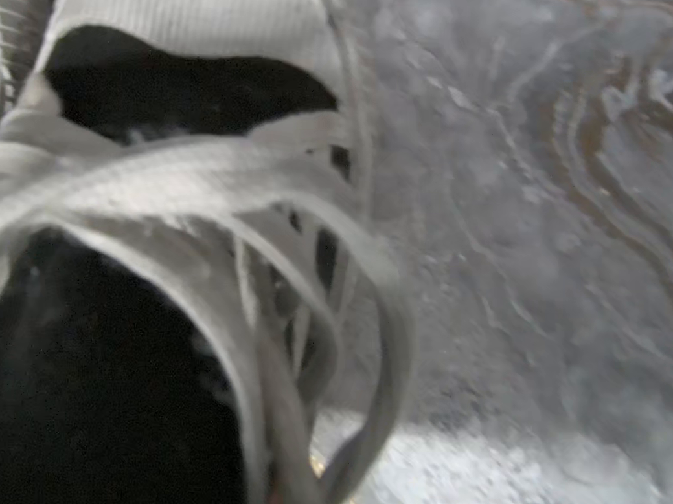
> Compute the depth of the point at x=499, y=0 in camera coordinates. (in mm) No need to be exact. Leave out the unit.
140
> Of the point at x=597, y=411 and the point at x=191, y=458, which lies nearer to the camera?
point at x=191, y=458
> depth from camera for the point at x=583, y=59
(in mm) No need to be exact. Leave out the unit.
142
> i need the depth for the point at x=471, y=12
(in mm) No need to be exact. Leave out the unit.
140
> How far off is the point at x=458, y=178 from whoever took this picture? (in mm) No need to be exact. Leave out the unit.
141
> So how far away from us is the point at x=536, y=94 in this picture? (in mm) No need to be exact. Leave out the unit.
142
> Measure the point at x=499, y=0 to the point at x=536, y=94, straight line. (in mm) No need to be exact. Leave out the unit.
28
